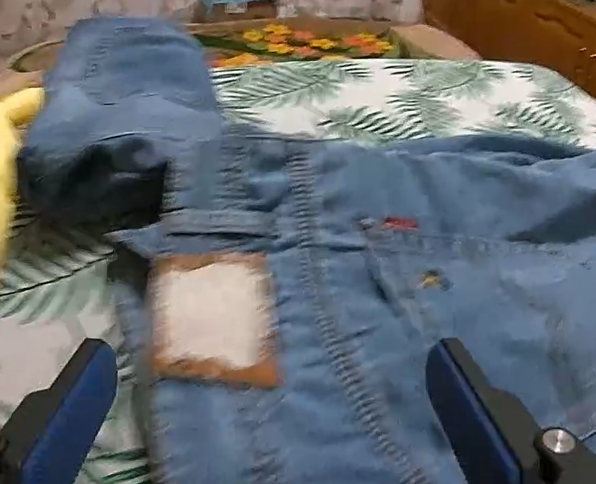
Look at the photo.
Measured in 3D, the distance from the spot at pixel (410, 412) to the spot at pixel (96, 237) is 209 mm.
The actual distance between the spot at pixel (8, 39) and the spot at pixel (21, 27) is close to 85 mm.
The range from the camera to the spot at pixel (526, 331) is 220 mm.
Relative to the camera, the spot at pixel (96, 237) sits at a depth of 273 mm.
In this image, the depth of the spot at pixel (21, 27) is roughly 1627 mm.
The vector from the spot at pixel (284, 79) to the spot at pixel (526, 331) has a length of 345 mm.
Along the viewing axis, the spot at pixel (16, 102) lies beyond the spot at pixel (284, 79) by 159 mm.
From the viewpoint of this photo, the spot at pixel (410, 412) is 180 mm away.
